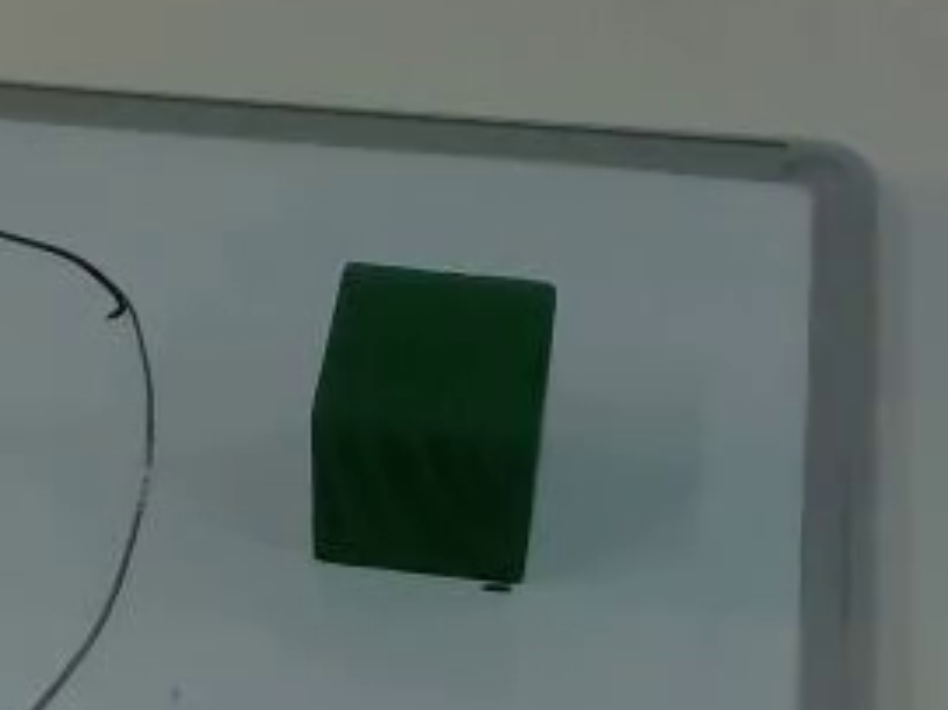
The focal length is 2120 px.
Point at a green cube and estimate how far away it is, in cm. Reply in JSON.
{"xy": [435, 417], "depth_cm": 45.1}
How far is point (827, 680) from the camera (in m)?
0.468
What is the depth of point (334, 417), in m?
0.452
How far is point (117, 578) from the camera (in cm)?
48.7
